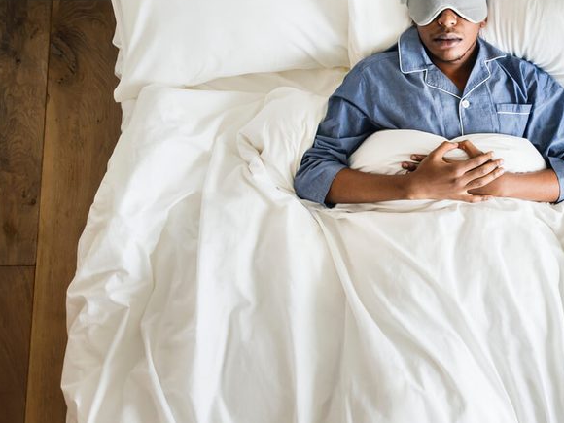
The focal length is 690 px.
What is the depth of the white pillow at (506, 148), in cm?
126.1
